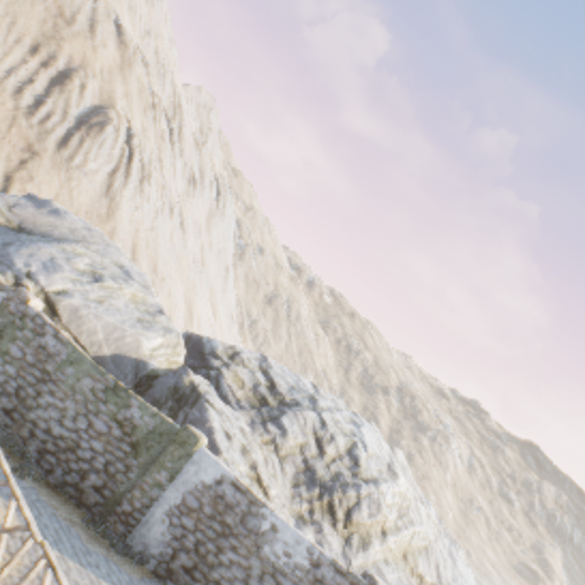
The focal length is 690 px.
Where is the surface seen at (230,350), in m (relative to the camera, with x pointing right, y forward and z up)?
(-2.42, 29.21, -2.39)

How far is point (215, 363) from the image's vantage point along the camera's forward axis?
26.9 metres

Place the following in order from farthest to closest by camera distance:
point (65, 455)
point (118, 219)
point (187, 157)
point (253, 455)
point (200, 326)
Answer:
point (187, 157)
point (200, 326)
point (118, 219)
point (253, 455)
point (65, 455)

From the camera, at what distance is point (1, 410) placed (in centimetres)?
1930

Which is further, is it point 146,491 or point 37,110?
point 37,110

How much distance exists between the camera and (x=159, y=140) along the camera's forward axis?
2482 inches

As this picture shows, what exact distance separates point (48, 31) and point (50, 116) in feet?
31.4

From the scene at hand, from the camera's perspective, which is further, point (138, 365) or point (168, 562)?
point (138, 365)

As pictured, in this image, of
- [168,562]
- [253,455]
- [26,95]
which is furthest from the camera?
[26,95]

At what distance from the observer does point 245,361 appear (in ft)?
96.6

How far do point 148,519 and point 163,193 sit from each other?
4415cm

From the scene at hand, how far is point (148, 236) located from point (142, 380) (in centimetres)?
3282

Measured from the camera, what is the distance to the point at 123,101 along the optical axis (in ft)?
188

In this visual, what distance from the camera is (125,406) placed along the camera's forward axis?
18836mm

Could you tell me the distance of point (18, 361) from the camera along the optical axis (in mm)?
19617

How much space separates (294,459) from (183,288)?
122 ft

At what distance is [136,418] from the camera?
18.7 meters

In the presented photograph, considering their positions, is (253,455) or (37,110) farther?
(37,110)

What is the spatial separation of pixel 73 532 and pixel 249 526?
4.06 meters

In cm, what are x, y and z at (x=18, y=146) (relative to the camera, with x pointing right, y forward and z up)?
(-1646, 4412, 897)

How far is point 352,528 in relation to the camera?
80.4ft

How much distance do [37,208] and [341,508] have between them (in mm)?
15916

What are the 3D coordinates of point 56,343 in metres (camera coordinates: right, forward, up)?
(-6.27, 19.60, -1.38)
